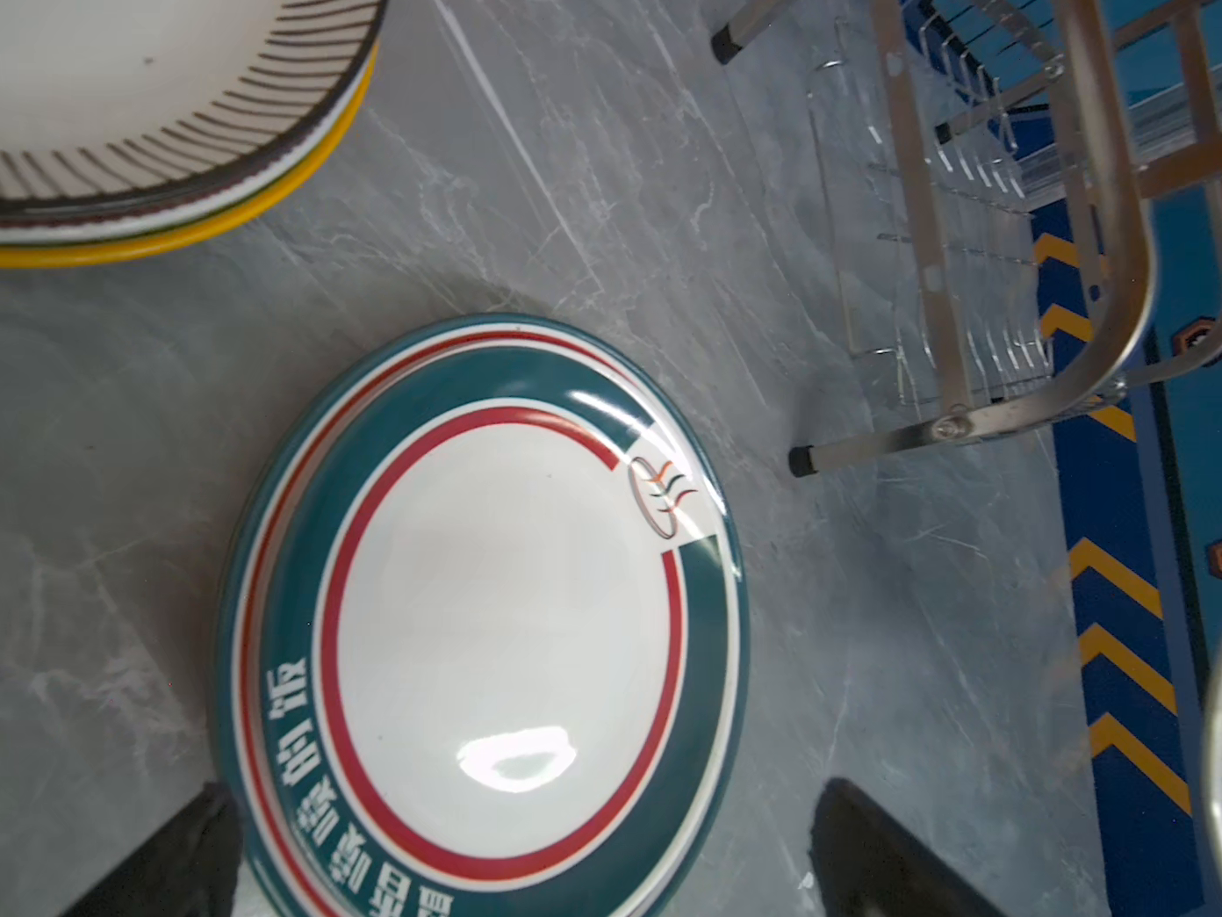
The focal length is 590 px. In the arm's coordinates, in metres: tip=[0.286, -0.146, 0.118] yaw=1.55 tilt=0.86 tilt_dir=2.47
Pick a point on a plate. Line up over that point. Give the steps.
Plate: at (485, 600)
Where the gripper would land: (361, 722)
Gap right in the picture ≈ 0.043 m
Gap up in the picture ≈ 0.030 m
Picture right, in the arm's axes = (cos(yaw), sin(yaw)) = (cos(1.55), sin(1.55)) = (0.021, 1.000)
Picture up, in the arm's axes = (-sin(yaw), cos(yaw)) = (-1.000, 0.021)
Move = gap right × picture right + gap up × picture up = 0.043 × (0.021, 1.000) + 0.030 × (-1.000, 0.021) = (-0.029, 0.044) m
New position = tip + move = (0.286, -0.146) + (-0.029, 0.044) = (0.257, -0.102) m
Distance to move = √((-0.029)² + 0.044²) = 0.053 m
Lined up to begin with (within 0.02 m)? 0.053 ≥ 0.02, so no
